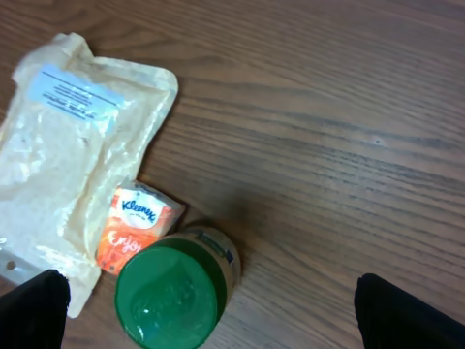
Comparing distances from the fingertips to the packet at x=144, y=212 and to the green-capped container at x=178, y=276, the shorter one belongs to the green-capped container.
